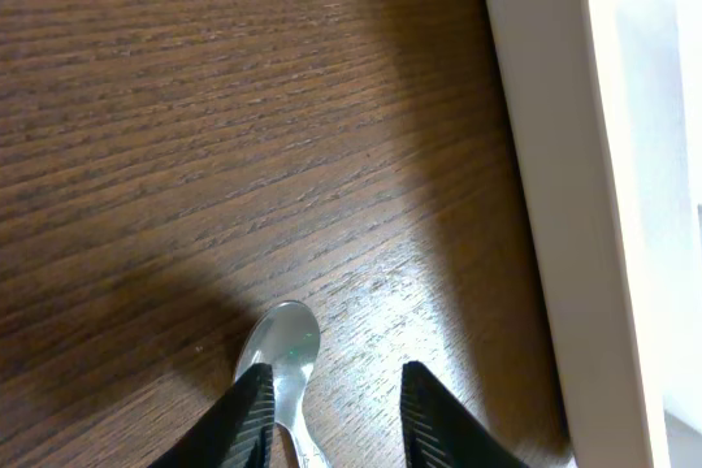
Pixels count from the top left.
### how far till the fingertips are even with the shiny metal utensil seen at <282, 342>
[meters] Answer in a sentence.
The axial distance from the jaws to the shiny metal utensil seen at <282, 342> is 0.020m.

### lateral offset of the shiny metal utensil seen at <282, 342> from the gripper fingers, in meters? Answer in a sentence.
With respect to the gripper tips, the lateral displacement of the shiny metal utensil seen at <282, 342> is 0.015m left.

